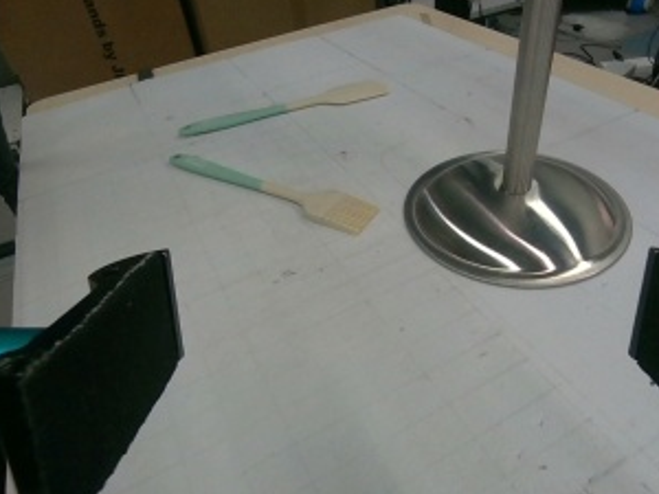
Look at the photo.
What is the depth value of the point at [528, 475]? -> 193 mm
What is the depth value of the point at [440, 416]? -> 218 mm
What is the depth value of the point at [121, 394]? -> 72 mm
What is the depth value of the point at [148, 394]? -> 79 mm
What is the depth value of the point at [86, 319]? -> 65 mm
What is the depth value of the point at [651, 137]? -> 367 mm
